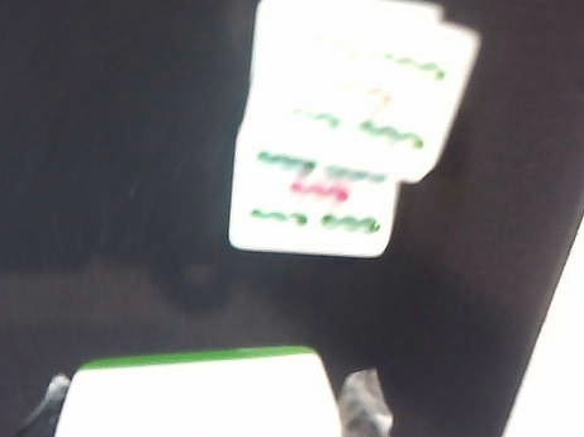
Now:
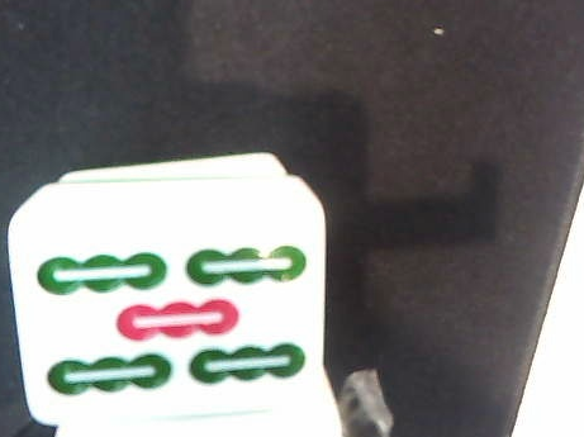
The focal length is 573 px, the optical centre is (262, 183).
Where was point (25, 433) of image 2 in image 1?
on the gripper
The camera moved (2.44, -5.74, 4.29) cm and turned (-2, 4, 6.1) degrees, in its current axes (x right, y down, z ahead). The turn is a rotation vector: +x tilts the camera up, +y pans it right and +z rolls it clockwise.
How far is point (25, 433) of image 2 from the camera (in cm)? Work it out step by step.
In image 1: it moves with the camera, so can't triangulate
Depth ≈ 8.4 cm
